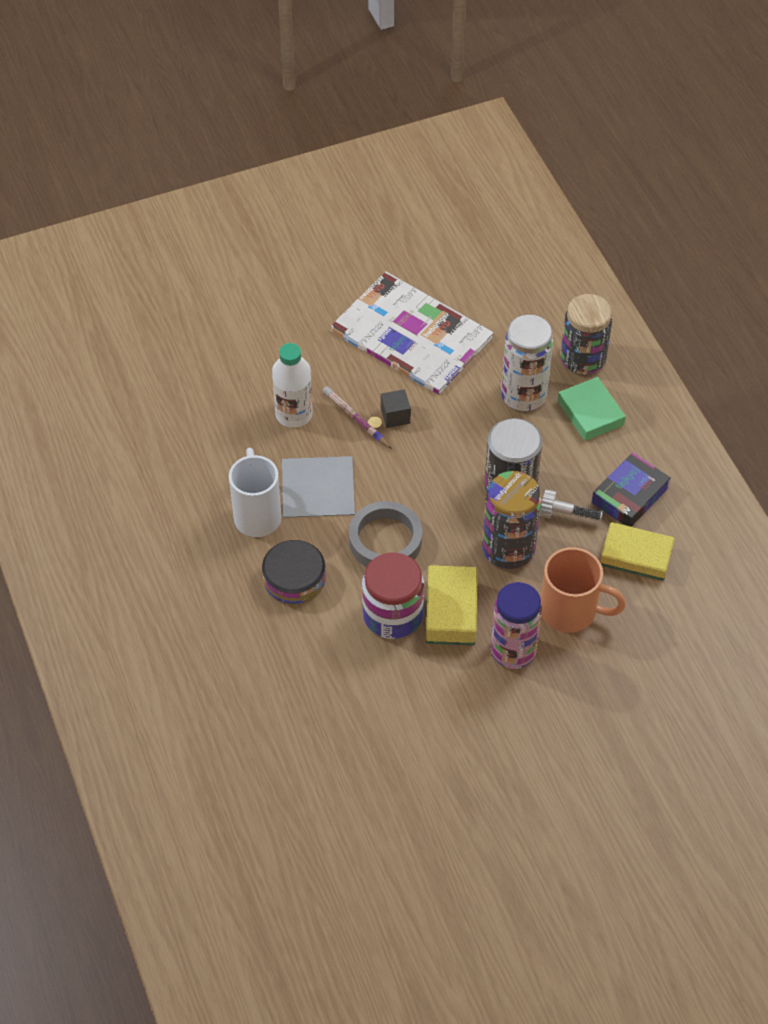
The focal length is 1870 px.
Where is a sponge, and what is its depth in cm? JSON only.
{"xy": [451, 605], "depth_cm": 245.2}
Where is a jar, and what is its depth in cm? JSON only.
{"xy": [527, 362], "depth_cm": 258.6}
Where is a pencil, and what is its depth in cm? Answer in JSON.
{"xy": [355, 416], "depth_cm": 266.5}
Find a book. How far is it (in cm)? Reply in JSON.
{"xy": [411, 332], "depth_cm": 275.2}
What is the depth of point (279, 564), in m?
2.492
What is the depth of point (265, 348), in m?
2.749
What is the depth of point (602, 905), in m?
2.255
